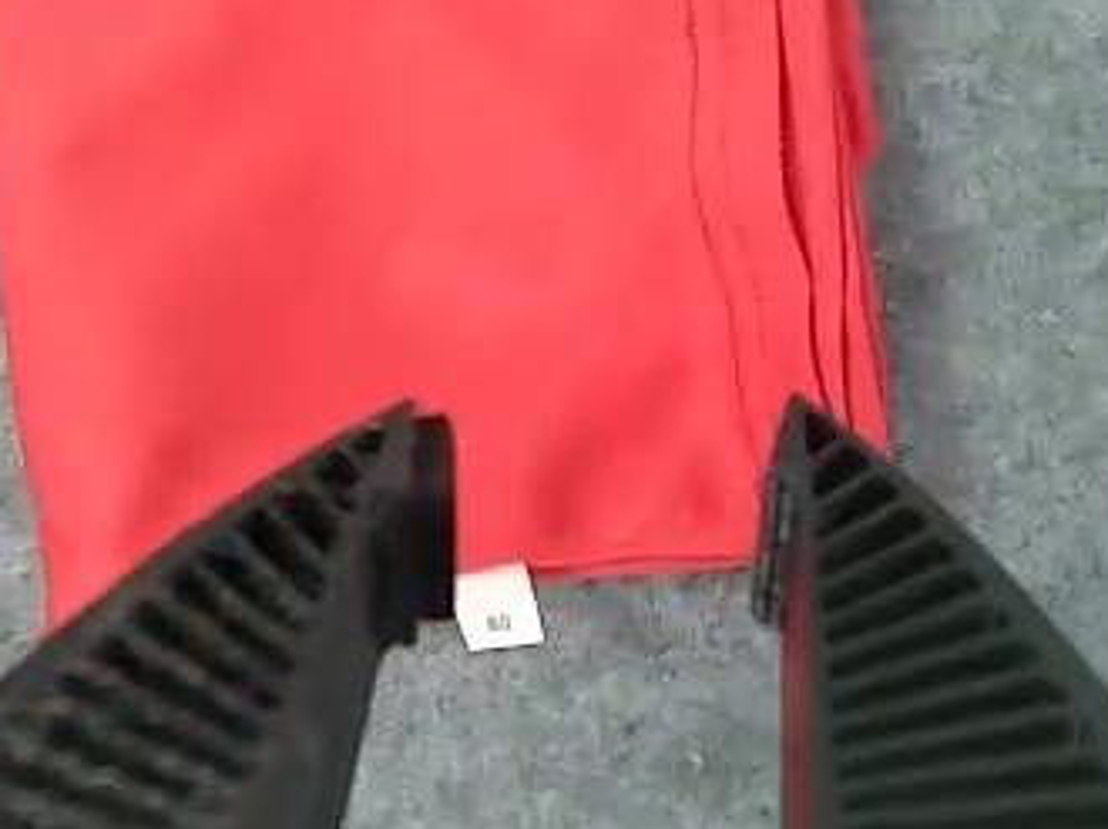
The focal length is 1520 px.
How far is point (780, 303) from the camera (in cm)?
28.3
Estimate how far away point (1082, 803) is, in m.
0.089
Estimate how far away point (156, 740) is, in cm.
9.3
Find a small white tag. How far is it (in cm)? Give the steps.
Position in the image: (491, 602)
Endpoints: (458, 618), (536, 601)
Size in the image = √((536 - 458)² + (618 - 601)²) = 80 px
Actual size ≈ 1.4 cm
Depth = focal length · actual size / size in the image = 1520 · 1.4 / 80 = 26.6 cm
